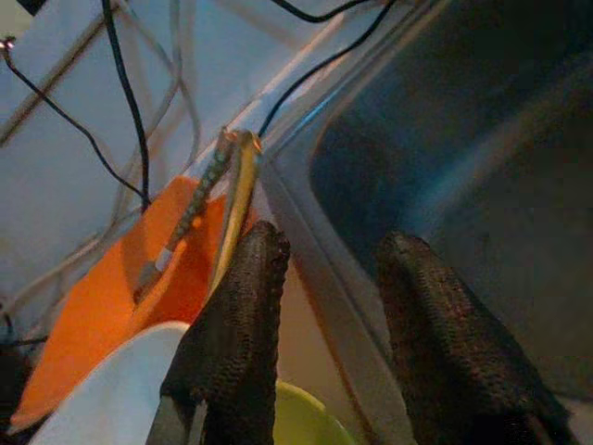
<question>Give me the range from the camera to point [401, 197]. Roughly is fine.</question>
<answer>41cm</answer>
<question>How far away does point [209, 47] sit from the point where this was shot? Roughly is fine.</question>
<answer>40cm</answer>
<question>In this picture, how far from the camera is point [466, 212]? Roughly is fine.</question>
<answer>39cm</answer>
